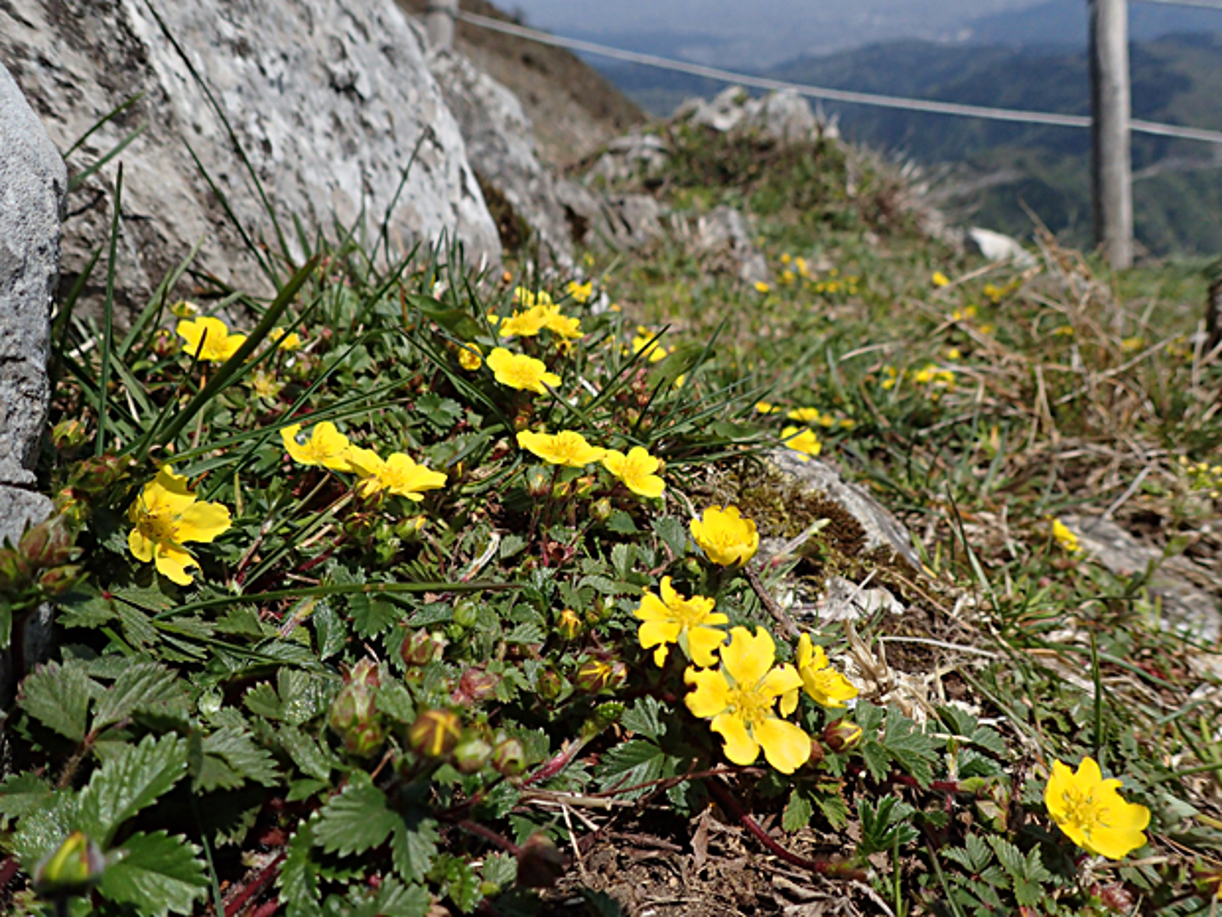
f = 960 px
The yellow flower at (749,703) is roughly 1.7 centimetres across.
Based on the photo, the length of the yellow flower at (749,703) is estimated at 2.4 centimetres.
The distance between the lens and the yellow flower at (749,703) is 15.5 centimetres.
